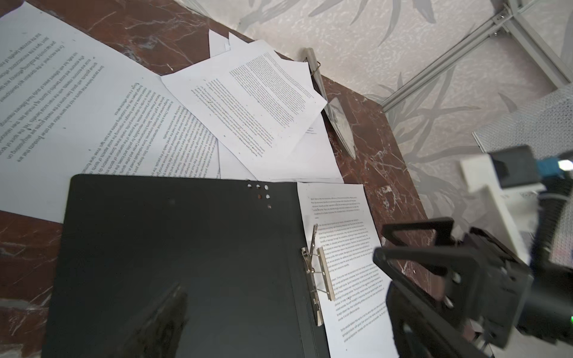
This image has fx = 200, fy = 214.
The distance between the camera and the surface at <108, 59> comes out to 10.1 inches.
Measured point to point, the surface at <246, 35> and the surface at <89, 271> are 19.6 inches apart.
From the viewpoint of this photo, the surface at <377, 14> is 19.7 inches away.
